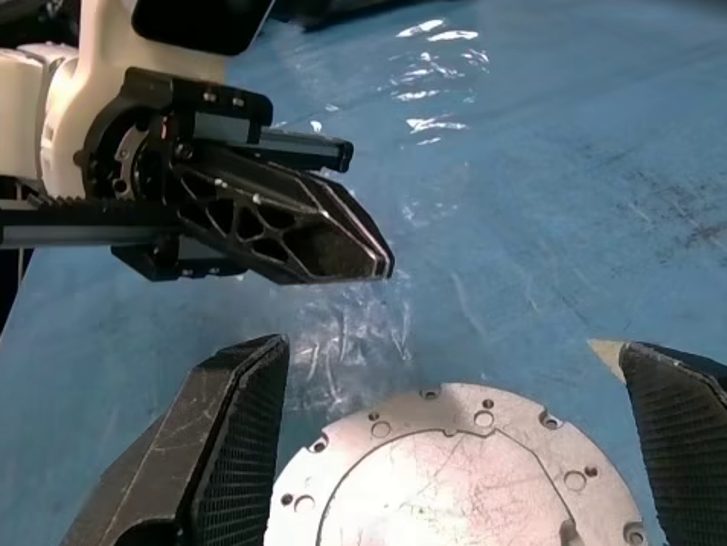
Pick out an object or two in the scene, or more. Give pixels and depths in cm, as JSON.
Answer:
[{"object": "lid", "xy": [453, 529], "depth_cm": 13.2}]

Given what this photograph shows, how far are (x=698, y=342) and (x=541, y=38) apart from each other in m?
0.348

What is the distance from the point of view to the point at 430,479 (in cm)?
14.5

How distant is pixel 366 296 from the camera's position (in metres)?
0.285

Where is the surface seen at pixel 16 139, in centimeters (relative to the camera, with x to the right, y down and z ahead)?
(-12.5, -4.8, 22.1)

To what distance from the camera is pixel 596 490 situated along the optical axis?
13.6 cm

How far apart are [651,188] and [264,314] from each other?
20.1 cm

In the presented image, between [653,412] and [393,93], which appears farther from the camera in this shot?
[393,93]

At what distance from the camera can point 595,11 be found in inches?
19.93

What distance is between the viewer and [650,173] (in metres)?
0.305

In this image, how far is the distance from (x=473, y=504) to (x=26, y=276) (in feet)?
1.200

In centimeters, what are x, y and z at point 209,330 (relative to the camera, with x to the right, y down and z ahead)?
(-7.6, 2.9, 30.0)

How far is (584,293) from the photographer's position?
0.250m

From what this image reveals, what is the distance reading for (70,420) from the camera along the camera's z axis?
0.279 meters

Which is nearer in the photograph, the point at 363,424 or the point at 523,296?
the point at 363,424

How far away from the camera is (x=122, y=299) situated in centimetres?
34.6

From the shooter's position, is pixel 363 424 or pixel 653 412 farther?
pixel 363 424

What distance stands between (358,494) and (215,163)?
96mm
